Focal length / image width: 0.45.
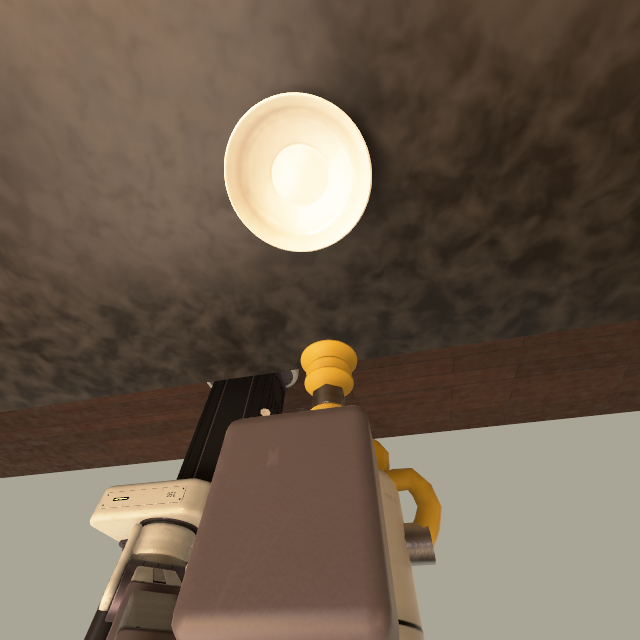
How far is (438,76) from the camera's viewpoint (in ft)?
1.000

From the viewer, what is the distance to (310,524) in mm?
48

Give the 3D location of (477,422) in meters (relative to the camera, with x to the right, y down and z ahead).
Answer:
(1.114, 0.725, 2.148)

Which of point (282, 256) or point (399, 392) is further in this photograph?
point (399, 392)

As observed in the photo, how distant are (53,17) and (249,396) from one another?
1224 mm

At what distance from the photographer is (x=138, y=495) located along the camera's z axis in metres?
0.822

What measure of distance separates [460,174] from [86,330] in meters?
0.616

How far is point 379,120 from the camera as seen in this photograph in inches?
12.92

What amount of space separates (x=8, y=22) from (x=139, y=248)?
0.231m

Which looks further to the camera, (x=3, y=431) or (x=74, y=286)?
(x=3, y=431)

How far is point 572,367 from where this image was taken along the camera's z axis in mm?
1799

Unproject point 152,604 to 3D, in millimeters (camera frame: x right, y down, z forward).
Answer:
(-228, 387, 413)

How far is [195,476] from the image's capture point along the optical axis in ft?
3.579

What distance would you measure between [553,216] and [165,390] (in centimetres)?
216.1

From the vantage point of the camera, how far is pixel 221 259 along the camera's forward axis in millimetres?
432

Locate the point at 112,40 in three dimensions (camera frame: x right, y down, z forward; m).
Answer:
(-0.200, -0.270, 0.293)

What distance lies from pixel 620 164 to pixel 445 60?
24.1 centimetres

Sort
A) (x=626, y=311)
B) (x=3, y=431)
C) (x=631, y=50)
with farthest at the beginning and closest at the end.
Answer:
(x=3, y=431), (x=626, y=311), (x=631, y=50)

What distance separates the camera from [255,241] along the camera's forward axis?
41.5 centimetres

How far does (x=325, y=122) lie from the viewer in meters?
0.317

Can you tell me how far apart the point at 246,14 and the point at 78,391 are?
69.0cm

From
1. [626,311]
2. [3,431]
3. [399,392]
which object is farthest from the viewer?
[3,431]

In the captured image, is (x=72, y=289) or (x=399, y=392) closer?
(x=72, y=289)
